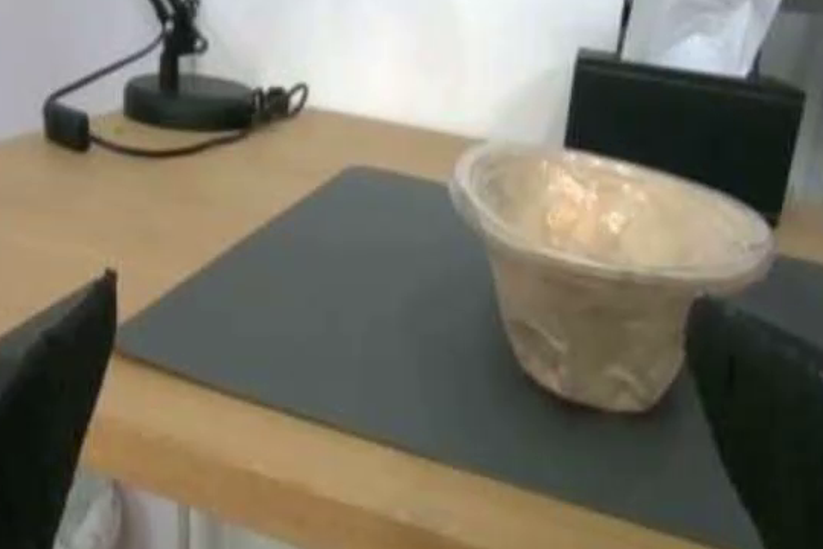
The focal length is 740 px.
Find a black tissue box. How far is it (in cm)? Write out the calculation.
Pixel: (717, 130)
Opposite edges: (568, 109), (792, 154)
Size in the image = √((792 − 568)² + (154 − 109)²) = 228 px
Actual size ≈ 19.6 cm
Distance from the camera = focal length × actual size / size in the image = 740 × 19.6 / 228 = 63.6 cm
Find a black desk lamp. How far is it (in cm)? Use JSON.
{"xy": [172, 99], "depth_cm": 76.3}
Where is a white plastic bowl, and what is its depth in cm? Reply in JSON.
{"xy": [625, 267], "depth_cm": 27.8}
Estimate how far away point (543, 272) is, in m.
0.293
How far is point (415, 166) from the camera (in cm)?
72.5
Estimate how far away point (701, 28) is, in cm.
70.0
